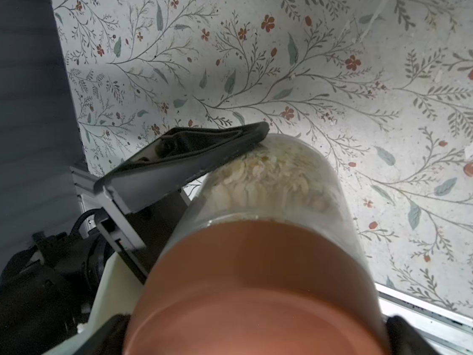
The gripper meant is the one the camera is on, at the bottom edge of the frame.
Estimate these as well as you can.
The round brown lid at (246, 354) sideways from the fingers: how far? Answer in centimeters. 0.4 centimeters to the left
